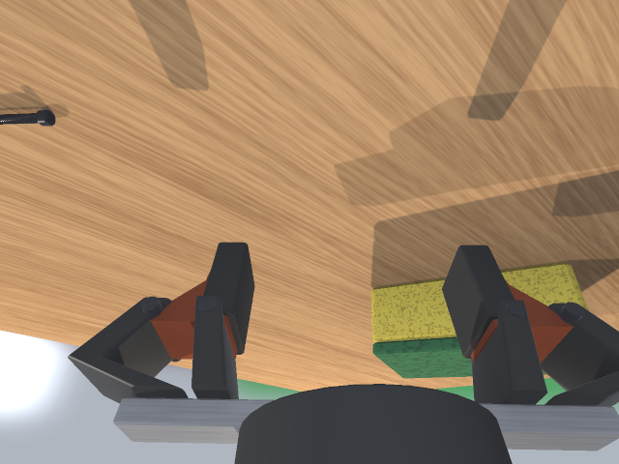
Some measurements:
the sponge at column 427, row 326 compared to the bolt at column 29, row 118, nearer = the bolt
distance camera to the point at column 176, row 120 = 10.7 cm
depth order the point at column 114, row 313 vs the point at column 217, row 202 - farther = the point at column 114, row 313
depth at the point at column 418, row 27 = 8.0 cm
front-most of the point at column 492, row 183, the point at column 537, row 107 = the point at column 537, row 107
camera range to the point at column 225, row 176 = 12.7 cm
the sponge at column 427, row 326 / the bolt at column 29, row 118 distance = 17.5 cm
